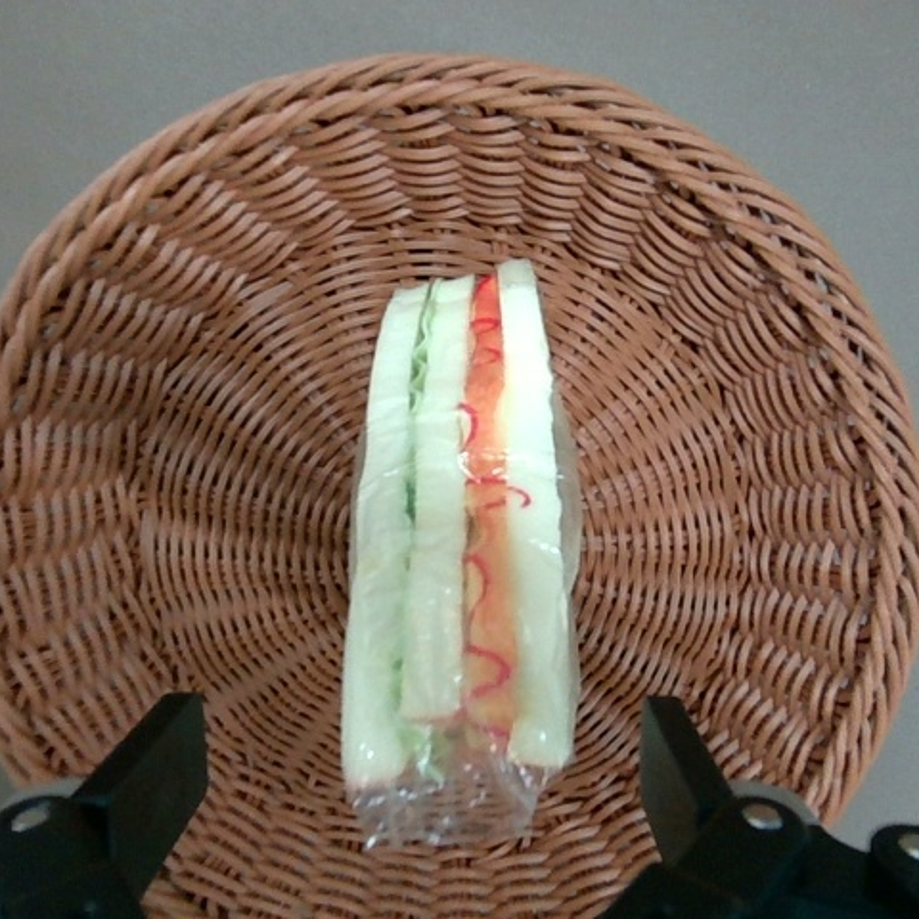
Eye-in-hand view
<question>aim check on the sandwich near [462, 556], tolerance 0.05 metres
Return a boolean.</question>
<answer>True</answer>
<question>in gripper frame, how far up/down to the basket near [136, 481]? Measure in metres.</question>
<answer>The gripper should go 0.032 metres up.</answer>
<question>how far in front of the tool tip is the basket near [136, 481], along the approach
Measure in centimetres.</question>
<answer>I'd say 10.3 centimetres.</answer>
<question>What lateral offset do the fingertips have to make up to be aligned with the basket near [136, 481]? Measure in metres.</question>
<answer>Looks like 0.109 metres to the left.</answer>
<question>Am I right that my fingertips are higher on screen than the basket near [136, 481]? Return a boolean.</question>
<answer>False.</answer>
